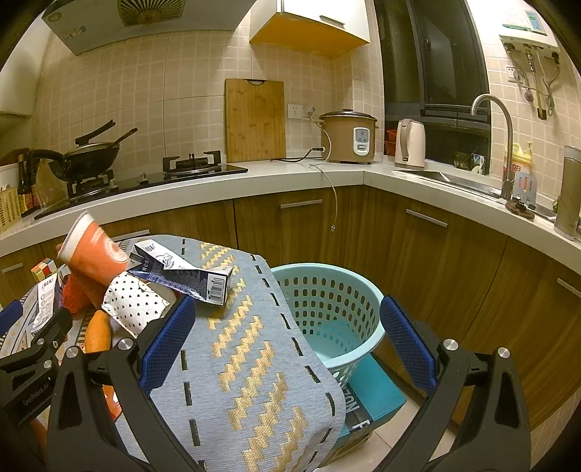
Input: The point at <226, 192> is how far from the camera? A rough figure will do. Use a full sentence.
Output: Looking through the camera, the point at <226, 192> is about 53 centimetres away.
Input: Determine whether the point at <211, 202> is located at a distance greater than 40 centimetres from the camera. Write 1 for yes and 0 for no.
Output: 1
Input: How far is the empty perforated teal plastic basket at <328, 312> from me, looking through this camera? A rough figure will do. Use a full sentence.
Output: The z-distance from the camera to the empty perforated teal plastic basket at <328, 312> is 49 centimetres.
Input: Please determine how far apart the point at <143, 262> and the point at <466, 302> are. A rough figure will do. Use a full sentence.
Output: The distance separating the point at <143, 262> and the point at <466, 302> is roughly 70 centimetres.
